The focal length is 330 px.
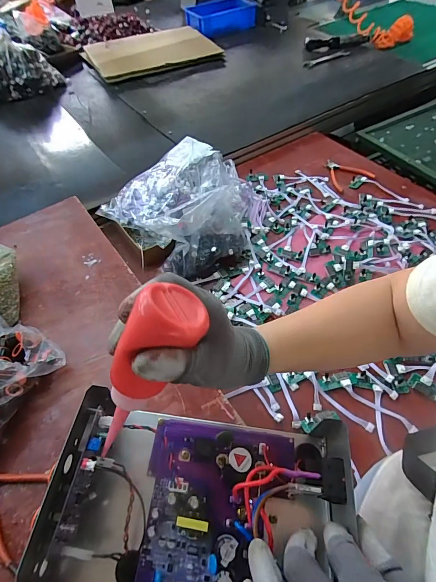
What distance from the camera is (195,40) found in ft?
4.695

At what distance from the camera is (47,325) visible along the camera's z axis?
0.562m

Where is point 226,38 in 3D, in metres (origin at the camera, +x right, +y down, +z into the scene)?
(0.034, -1.131, 1.526)

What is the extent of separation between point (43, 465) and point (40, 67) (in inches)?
54.44

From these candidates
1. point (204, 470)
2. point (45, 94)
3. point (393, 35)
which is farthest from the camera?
point (393, 35)

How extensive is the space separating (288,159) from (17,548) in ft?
3.499

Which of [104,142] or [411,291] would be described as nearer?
[411,291]

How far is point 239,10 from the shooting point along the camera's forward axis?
151.2 centimetres

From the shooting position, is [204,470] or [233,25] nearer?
[204,470]

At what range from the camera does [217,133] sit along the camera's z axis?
107.4cm

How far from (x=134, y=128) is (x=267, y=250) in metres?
0.637

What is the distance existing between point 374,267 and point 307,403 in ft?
1.108

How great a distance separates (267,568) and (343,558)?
48 mm

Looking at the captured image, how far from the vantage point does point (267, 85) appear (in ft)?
3.946

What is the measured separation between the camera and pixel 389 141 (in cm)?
109.0

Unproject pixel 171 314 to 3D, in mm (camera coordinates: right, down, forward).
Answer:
(-29, 15, 201)

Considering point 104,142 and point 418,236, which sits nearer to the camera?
point 418,236

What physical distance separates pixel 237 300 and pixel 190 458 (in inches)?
16.40

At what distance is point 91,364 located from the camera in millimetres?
517

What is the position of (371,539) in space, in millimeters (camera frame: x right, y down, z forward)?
(106, 173, 228)

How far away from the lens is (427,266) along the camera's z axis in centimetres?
29.9

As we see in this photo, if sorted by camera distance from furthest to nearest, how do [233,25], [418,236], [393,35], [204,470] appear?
[233,25] → [393,35] → [418,236] → [204,470]

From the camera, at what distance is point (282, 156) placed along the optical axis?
105.3cm
